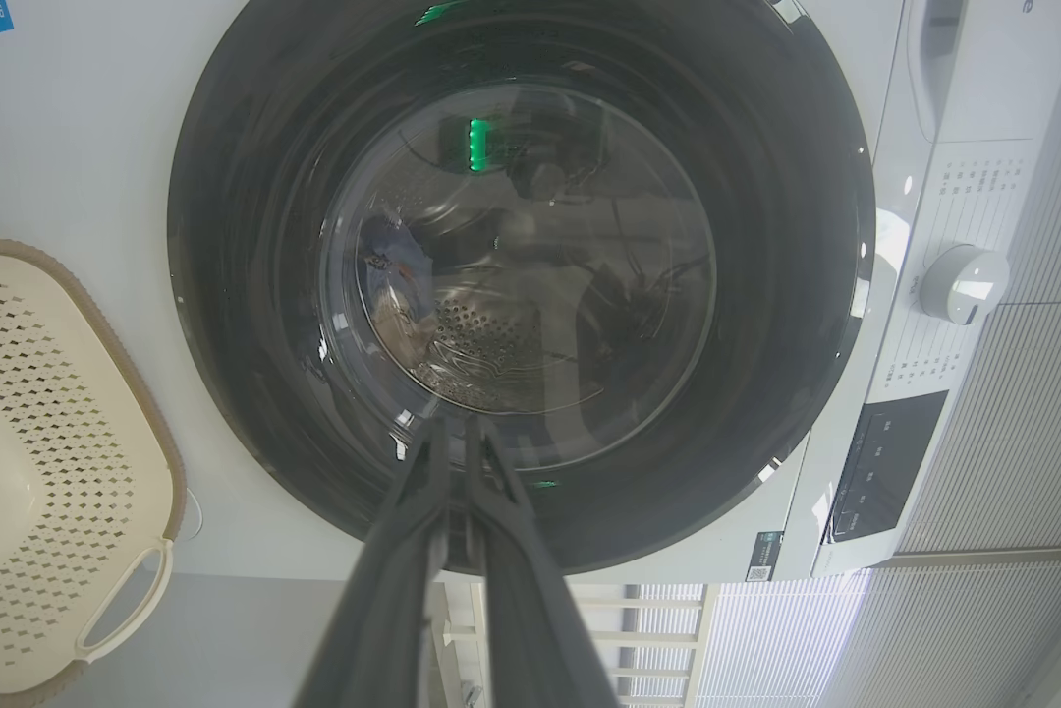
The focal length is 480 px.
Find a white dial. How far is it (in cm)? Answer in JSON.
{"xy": [961, 283], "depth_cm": 30.6}
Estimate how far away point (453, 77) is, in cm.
29.7
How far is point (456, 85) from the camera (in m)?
0.301
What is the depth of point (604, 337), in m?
0.373
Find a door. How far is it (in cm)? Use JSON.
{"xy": [784, 198], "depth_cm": 28.2}
